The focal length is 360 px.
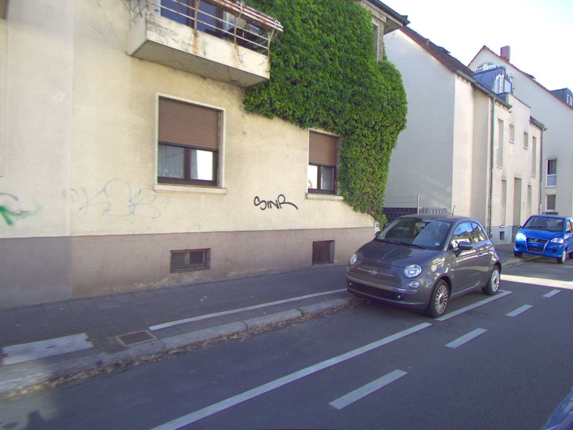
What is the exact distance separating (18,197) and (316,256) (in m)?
6.35

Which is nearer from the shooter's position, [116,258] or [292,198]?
[116,258]

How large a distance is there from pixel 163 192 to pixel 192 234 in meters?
0.92

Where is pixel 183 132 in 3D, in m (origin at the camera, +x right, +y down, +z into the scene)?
(-1.96, -1.51, 6.85)

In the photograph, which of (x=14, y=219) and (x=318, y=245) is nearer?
(x=14, y=219)

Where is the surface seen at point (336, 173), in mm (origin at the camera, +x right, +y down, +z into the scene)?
(1370, -1072, 9600)

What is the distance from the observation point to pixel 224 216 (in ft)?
23.9

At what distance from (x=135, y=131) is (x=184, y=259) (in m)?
2.39

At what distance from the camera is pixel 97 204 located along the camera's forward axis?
5.83 metres

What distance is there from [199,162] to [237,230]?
155 centimetres

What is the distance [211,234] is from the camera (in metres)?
7.10

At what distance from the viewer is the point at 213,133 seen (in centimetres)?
722

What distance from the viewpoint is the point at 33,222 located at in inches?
209

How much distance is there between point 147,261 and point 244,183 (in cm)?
246

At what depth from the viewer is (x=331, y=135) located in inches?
370

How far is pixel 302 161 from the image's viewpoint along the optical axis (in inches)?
338

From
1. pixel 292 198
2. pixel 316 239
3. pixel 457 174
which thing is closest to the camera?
pixel 292 198

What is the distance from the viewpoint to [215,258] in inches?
281

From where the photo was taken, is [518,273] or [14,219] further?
[518,273]

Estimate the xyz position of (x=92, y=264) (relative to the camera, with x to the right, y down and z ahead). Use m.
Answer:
(-3.09, 0.76, 5.77)

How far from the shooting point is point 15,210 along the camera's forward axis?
16.9ft

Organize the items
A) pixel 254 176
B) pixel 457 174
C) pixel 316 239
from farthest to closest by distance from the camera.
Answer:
pixel 457 174, pixel 316 239, pixel 254 176

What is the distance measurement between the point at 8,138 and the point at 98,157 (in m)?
1.13
